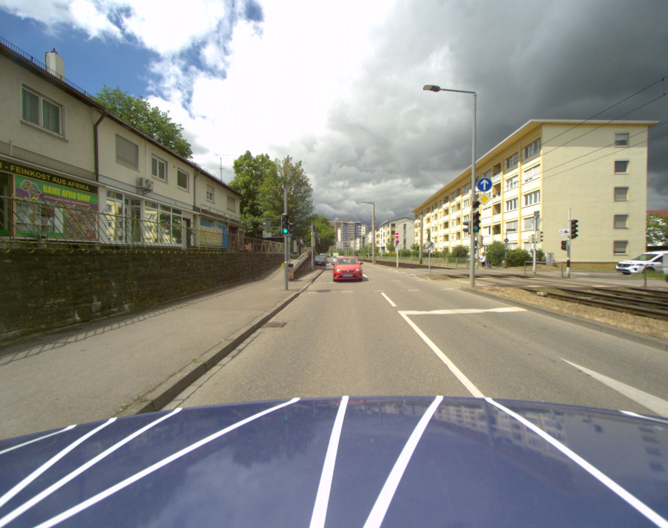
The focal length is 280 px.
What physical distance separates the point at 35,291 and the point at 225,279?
25.4ft

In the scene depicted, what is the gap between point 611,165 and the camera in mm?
25673

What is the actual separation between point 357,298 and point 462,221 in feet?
142

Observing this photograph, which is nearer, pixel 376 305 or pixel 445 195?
pixel 376 305

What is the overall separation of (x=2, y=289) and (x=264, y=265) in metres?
15.0

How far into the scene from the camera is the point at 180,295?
9300mm

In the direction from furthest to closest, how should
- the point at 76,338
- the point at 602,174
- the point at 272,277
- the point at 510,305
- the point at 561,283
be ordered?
the point at 602,174, the point at 272,277, the point at 561,283, the point at 510,305, the point at 76,338

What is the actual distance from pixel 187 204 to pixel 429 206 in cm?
6141

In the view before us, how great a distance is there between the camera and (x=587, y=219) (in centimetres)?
2607

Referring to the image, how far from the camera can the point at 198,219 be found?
21.2 meters

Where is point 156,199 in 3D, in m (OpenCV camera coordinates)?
(-10.43, -3.81, 16.85)

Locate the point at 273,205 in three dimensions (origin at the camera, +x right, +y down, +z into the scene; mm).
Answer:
(-5889, -5823, 27683)

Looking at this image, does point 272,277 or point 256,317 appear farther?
point 272,277

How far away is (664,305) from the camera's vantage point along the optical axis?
860cm

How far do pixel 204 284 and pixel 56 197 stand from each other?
6.20 meters

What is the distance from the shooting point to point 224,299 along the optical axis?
1000 cm

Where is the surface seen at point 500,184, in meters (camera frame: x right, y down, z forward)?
(22.31, -10.63, 35.88)

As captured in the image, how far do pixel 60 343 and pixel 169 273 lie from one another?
406 centimetres

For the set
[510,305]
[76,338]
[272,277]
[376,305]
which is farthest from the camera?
[272,277]

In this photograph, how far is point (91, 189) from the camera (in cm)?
1202

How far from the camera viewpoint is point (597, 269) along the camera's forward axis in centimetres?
2465

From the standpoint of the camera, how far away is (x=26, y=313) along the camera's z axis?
4.93 meters
